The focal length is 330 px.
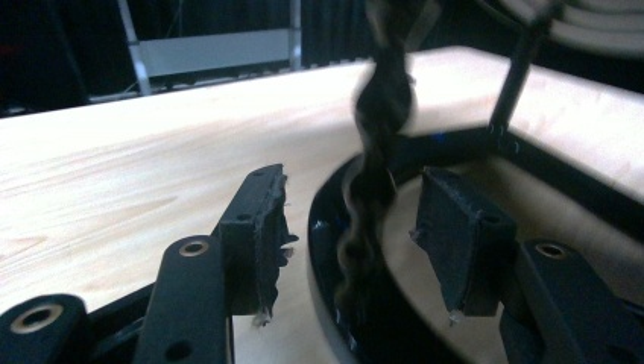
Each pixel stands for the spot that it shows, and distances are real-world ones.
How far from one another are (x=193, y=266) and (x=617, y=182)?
0.326 metres

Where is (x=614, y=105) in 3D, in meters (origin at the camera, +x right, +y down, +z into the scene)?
(0.362, -0.096, 0.406)

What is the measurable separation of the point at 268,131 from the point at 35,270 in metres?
0.191

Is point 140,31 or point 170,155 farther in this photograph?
point 140,31

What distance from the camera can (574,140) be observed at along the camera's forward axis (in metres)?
0.321

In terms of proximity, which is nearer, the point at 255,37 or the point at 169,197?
the point at 169,197

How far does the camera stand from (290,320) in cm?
15.1

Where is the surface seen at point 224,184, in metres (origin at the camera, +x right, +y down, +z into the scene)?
(-0.070, 0.001, 0.234)

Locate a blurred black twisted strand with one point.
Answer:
(377,143)

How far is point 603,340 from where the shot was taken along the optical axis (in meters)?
0.050

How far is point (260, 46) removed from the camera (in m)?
1.628

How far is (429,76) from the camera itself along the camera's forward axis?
1.523 feet

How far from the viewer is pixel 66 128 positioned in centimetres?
29.0

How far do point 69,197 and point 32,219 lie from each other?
23 millimetres

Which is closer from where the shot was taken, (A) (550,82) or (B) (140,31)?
(A) (550,82)

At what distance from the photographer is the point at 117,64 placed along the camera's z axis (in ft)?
4.764

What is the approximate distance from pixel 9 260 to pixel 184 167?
4.36 inches

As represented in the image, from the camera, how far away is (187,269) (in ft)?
0.211
